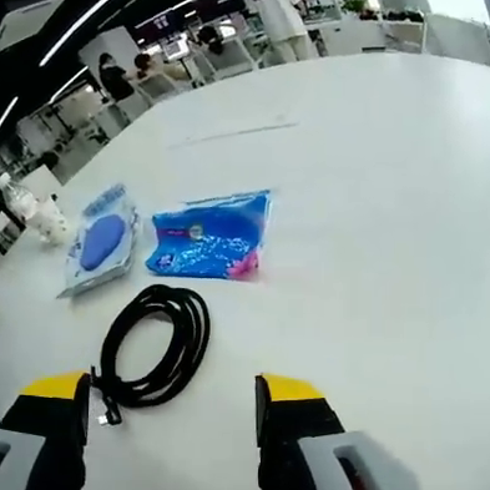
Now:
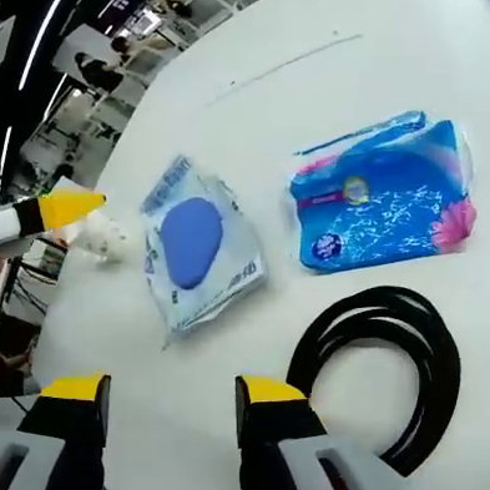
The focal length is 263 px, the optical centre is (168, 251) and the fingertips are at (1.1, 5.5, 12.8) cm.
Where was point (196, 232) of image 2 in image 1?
[106, 237]
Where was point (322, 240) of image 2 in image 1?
[164, 256]
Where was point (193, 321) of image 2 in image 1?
[80, 286]
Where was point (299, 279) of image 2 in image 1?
[145, 276]
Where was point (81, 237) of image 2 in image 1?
[36, 217]
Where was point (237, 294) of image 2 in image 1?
[106, 274]
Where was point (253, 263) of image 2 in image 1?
[122, 260]
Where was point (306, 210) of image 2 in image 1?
[163, 236]
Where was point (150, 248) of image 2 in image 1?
[77, 241]
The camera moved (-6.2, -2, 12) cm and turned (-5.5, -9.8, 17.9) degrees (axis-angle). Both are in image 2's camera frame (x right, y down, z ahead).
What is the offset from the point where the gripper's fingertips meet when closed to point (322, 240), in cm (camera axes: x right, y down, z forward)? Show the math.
In image 1: (164, 256)
Lens distortion: too large to triangulate
Depth by eye ~ 15.3 cm
Right of the camera ~ 10.2 cm
Down from the camera ~ -0.8 cm
From the fingertips = (right, down, depth) - fingertips = (10.2, -0.8, 15.3) - (1.1, 5.5, 12.8) = (9.1, -6.3, 2.5) cm
Would the fingertips close on that exact spot? no
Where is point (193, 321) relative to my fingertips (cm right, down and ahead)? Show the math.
In image 1: (80, 286)
Lens distortion: too large to triangulate
Depth by eye ~ 19.6 cm
Right of the camera = (x - centre x) * depth / focal length = (193 - 168) * 19.6 / 263 = 1.9 cm
Down from the camera = (y - centre y) * depth / focal length = (321 - 251) * 19.6 / 263 = 5.2 cm
From the fingertips = (right, down, depth) - fingertips = (1.9, 5.2, 19.6) - (1.1, 5.5, 12.8) = (0.8, -0.3, 6.8) cm
Would the fingertips close on that exact spot? no
